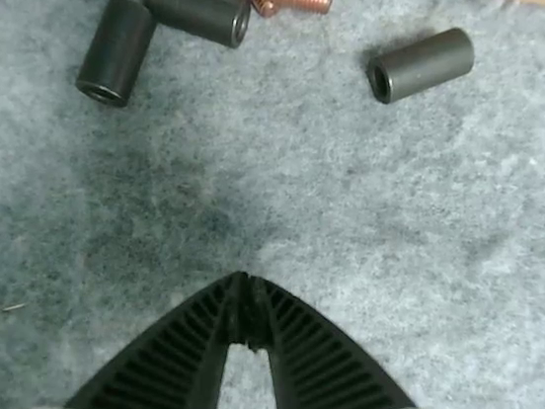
Input: What is the true 3D distance from the surface at 47,151 to the surface at 79,71?
(1) 0.030 m
(2) 0.045 m
Output: (1)
Input: camera to the surface at 79,71 distance pls
(1) 0.155 m
(2) 0.301 m
(3) 0.041 m
(4) 0.080 m
Output: (1)
Input: What's the camera's distance to the surface at 482,272?
(1) 0.155 m
(2) 0.341 m
Output: (1)
Input: what depth is the surface at 97,353 at
(1) 0.101 m
(2) 0.307 m
(3) 0.212 m
(4) 0.146 m
Output: (4)
Input: i need the depth for the surface at 67,20
(1) 0.062 m
(2) 0.102 m
(3) 0.168 m
Output: (3)
Input: Determine the distance from the surface at 389,275 to the surface at 97,353.
(1) 0.052 m
(2) 0.014 m
(3) 0.100 m
(4) 0.027 m
Output: (3)
Input: At what distance from the camera does the surface at 389,275 appear?
(1) 0.263 m
(2) 0.154 m
Output: (2)
Input: Work out how far the surface at 47,151 is from the camera's viewpoint.
(1) 0.047 m
(2) 0.070 m
(3) 0.106 m
(4) 0.159 m
Output: (4)
